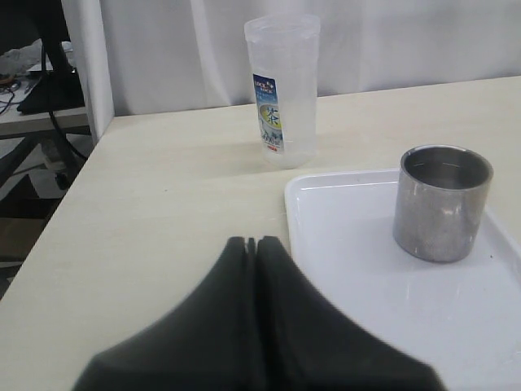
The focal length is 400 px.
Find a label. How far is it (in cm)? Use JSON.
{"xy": [270, 124], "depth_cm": 47.3}
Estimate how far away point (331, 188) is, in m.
0.457
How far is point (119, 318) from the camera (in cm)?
33.7
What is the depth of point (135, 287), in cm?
36.4
